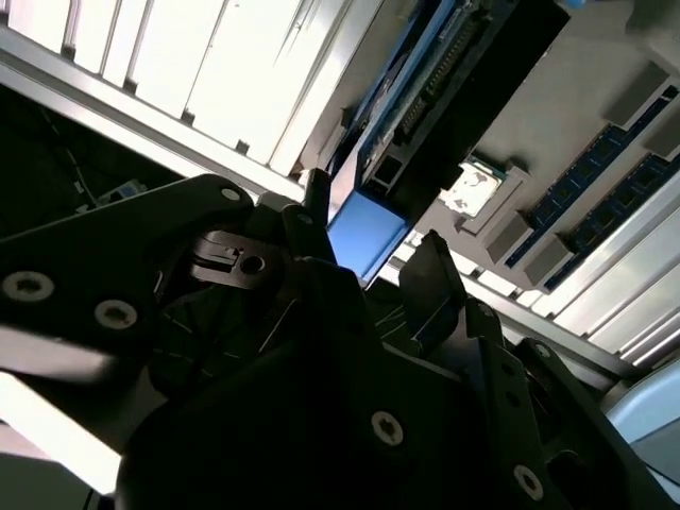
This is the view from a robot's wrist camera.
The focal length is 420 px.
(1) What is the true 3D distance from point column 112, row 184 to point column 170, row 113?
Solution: 42.4 inches.
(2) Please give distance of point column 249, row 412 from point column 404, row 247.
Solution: 10.4 inches.
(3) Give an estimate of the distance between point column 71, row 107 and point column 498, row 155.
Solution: 11.1 inches.
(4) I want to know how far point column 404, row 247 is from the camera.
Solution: 12.6 inches.
